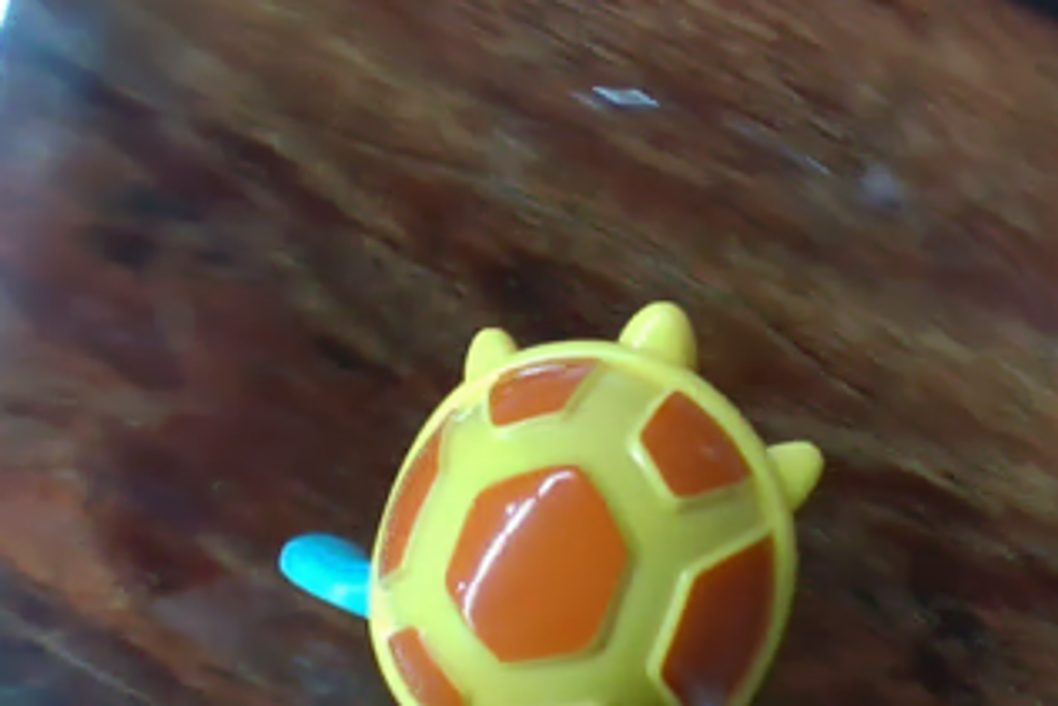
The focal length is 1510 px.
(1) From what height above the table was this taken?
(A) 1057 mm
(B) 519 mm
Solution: (B)
